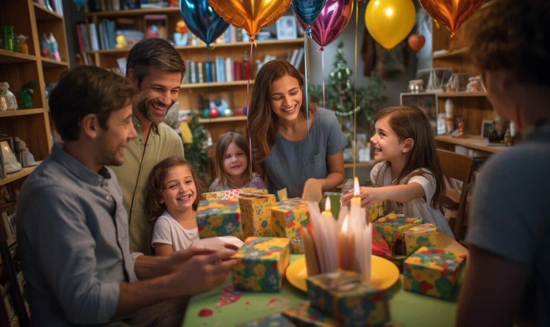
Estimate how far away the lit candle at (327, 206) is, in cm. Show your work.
Opposite edges: (327, 196), (330, 217)
True span ≈ 6.1 cm
Apparent span = √((330 − 327)² + (217 − 196)²) = 21 px
Focal length ≈ 410 px
Distance = focal length × true span / apparent span = 410 × 6.1 / 21 = 119.1 cm
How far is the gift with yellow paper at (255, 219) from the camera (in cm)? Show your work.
Opposite edges: (256, 194), (256, 236)
True span ≈ 14.9 cm
Apparent span = 236 − 194 = 42 px
Distance = focal length × true span / apparent span = 410 × 14.9 / 42 = 145.5 cm
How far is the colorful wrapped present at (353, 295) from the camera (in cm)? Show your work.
Opposite edges: (308, 298), (388, 298)
True span ≈ 15.9 cm
Apparent span = 388 − 308 = 80 px
Distance = focal length × true span / apparent span = 410 × 15.9 / 80 = 81.5 cm
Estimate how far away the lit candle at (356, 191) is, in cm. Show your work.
Opposite edges: (355, 176), (355, 206)
True span ≈ 8.8 cm
Apparent span = 206 − 176 = 30 px
Distance = focal length × true span / apparent span = 410 × 8.8 / 30 = 120.3 cm
